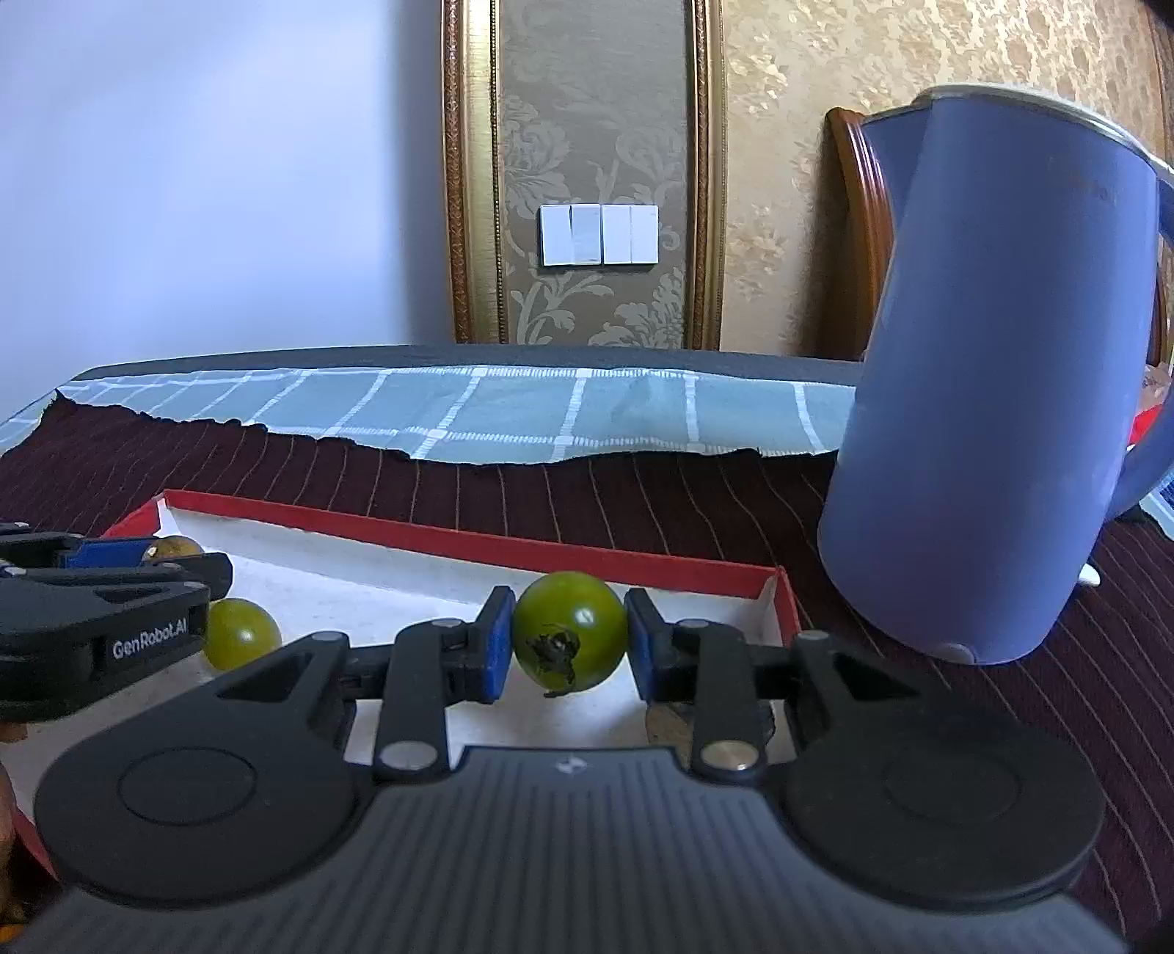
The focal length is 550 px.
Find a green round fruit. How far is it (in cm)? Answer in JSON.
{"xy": [569, 630], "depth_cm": 12.0}
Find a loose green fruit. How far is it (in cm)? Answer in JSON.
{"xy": [241, 633], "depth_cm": 16.0}
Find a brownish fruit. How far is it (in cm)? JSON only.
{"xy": [664, 723], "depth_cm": 13.2}
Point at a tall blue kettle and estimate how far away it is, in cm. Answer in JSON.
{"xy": [983, 412], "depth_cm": 15.6}
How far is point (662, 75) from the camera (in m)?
0.640
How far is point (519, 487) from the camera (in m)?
0.308
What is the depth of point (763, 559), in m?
0.250
